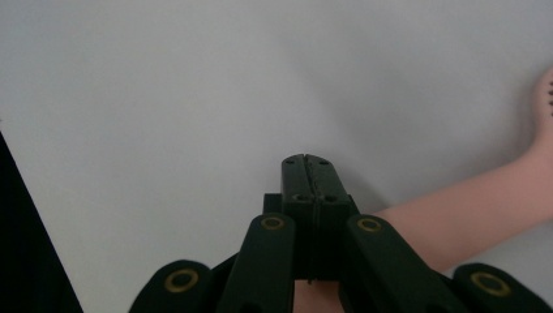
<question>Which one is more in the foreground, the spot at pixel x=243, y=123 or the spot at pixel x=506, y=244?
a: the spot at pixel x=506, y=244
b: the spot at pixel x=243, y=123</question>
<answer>a</answer>
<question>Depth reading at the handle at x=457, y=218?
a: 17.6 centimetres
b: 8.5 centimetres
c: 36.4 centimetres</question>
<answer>b</answer>
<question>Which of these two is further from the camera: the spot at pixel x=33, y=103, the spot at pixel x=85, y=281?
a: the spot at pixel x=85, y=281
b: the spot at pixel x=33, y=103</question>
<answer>b</answer>
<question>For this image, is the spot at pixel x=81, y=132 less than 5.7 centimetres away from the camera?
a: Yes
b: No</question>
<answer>b</answer>
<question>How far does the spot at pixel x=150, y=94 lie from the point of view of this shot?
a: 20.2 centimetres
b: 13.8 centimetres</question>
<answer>b</answer>
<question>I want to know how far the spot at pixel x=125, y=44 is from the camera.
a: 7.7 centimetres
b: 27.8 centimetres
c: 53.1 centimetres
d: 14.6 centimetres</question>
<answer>d</answer>
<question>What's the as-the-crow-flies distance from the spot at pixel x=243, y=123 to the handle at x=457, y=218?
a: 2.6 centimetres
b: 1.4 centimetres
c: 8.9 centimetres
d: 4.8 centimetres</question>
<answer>c</answer>
